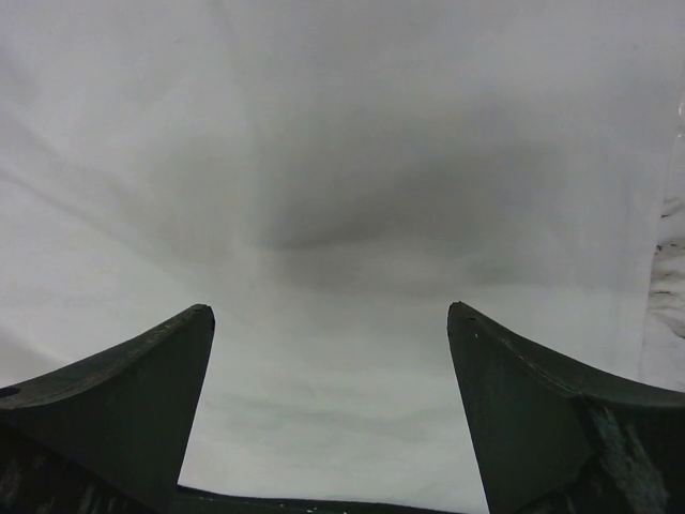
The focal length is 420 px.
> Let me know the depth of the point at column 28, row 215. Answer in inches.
7.5 inches
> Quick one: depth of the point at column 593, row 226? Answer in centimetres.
14.1 centimetres
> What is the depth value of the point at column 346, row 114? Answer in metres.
0.137 metres
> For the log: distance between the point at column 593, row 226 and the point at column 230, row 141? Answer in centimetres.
12.9 centimetres
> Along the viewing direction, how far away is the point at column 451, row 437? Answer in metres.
0.215 metres
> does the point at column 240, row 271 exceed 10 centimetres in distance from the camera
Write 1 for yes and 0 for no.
1
